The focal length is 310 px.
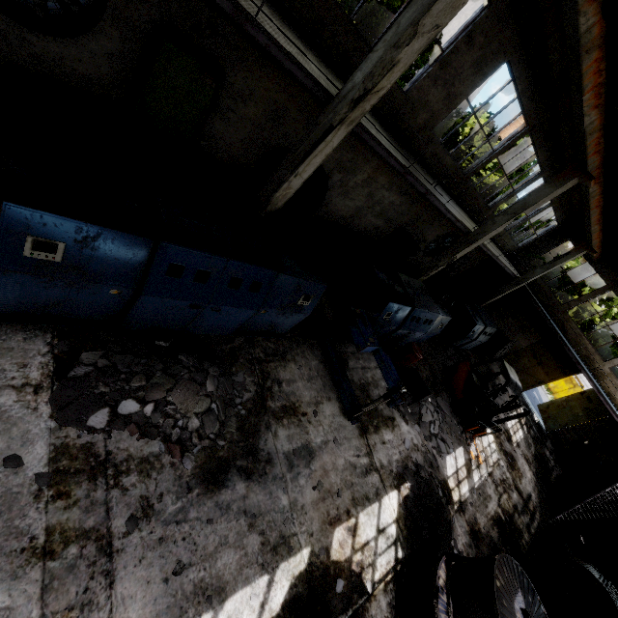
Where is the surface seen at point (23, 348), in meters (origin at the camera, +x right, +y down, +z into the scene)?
(-3.73, 0.51, 4.04)

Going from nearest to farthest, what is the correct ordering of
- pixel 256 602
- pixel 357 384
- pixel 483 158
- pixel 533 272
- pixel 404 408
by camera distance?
pixel 256 602 < pixel 357 384 < pixel 404 408 < pixel 483 158 < pixel 533 272

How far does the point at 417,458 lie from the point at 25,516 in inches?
338

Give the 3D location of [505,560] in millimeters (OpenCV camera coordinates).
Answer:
(3798, 4862, 5973)

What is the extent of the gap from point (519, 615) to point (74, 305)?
8934 mm

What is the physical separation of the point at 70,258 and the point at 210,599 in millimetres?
4672

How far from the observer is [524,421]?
18.7 metres

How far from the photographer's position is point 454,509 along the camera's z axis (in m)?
8.86

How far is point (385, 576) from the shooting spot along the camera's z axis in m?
6.07

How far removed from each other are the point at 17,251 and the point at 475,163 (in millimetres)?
15233

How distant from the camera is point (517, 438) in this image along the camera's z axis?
629 inches

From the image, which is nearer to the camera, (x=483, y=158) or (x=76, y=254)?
(x=76, y=254)

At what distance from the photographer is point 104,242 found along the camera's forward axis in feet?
12.6

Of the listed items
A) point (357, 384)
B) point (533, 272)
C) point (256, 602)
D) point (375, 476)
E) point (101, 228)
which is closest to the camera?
point (101, 228)

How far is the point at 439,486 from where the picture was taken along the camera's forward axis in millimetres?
8523

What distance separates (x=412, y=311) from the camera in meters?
9.88

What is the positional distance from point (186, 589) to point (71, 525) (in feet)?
5.36

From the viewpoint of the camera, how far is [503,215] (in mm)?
11828

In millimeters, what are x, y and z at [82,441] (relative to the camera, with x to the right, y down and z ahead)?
(-2903, 1702, 3961)

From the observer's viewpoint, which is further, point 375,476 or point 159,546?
point 375,476

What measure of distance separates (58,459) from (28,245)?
99.5 inches

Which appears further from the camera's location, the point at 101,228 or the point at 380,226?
the point at 380,226

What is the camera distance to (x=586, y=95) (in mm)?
7352
